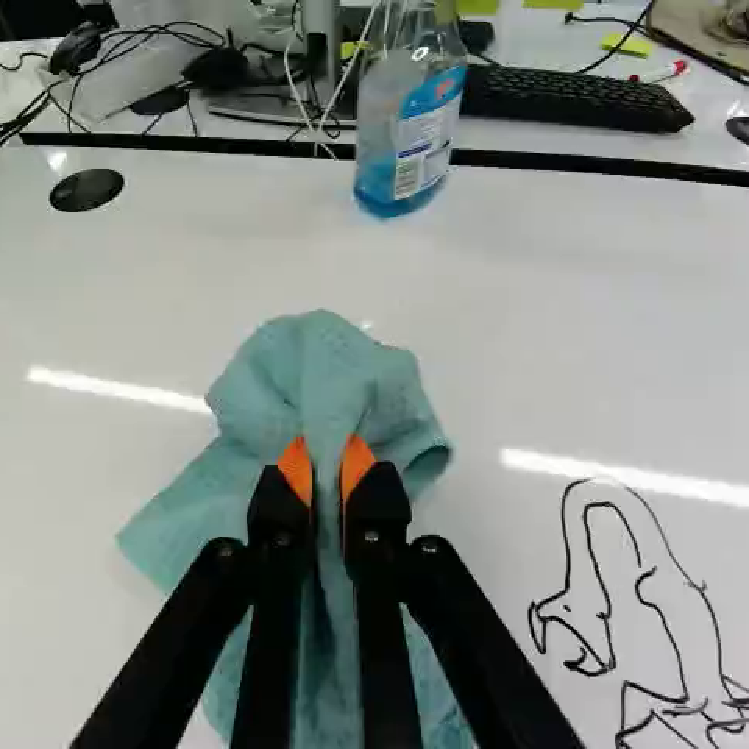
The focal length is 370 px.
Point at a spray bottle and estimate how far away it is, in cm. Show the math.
Pixel: (411, 133)
Edges: (357, 99), (458, 114)
Span in the image = sqrt((458 - 357)^2 + (114 - 99)^2) = 102 px
True span: about 9.8 cm
Depth = focal length * true span / span in the image = 370 * 9.8 / 102 = 35.5 cm
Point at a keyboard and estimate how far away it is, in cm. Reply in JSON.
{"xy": [575, 97], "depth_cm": 45.0}
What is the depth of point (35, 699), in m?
0.200
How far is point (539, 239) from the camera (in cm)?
37.5
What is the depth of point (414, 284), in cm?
35.0
